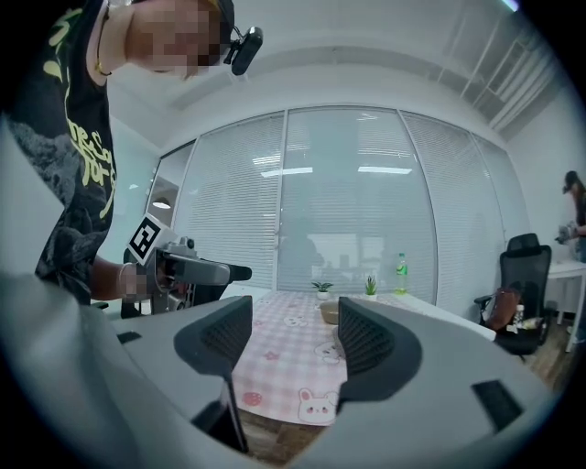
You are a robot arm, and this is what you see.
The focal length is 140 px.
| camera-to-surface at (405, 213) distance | 0.793m |
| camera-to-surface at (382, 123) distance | 0.918m |
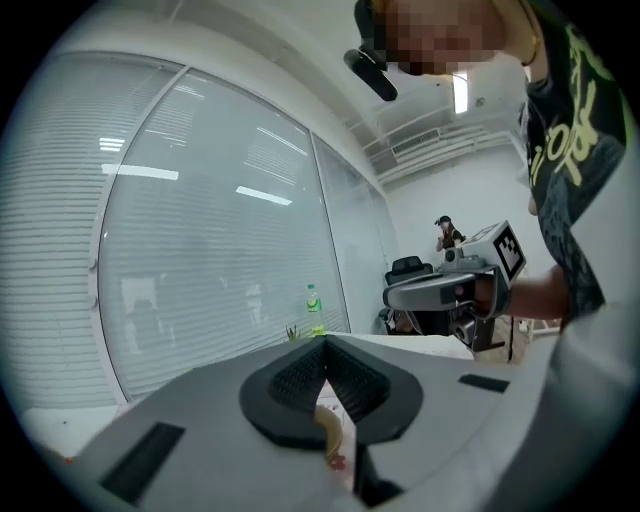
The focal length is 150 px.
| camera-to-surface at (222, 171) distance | 0.528m |
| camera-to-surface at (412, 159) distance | 2.228m |
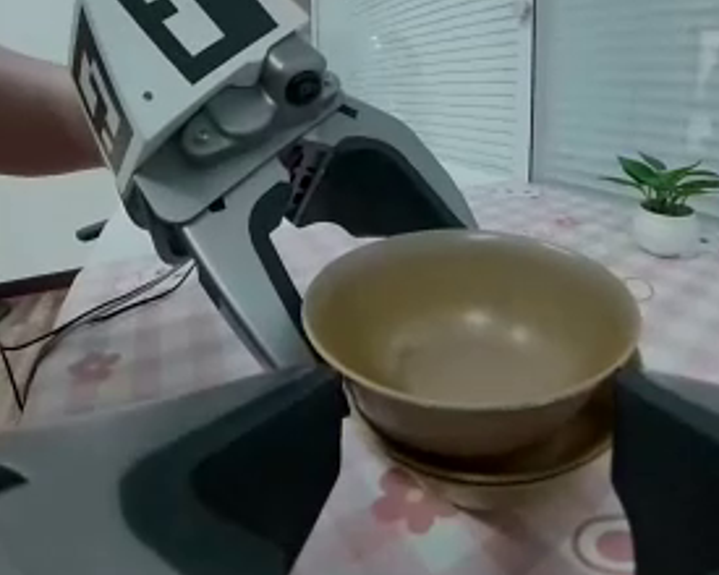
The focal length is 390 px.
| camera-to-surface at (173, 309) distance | 0.332m |
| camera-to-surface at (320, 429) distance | 0.095m |
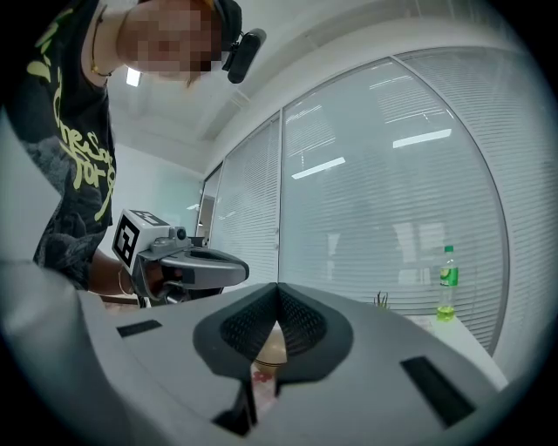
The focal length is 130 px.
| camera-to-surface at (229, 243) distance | 1.179m |
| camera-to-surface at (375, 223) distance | 0.482m |
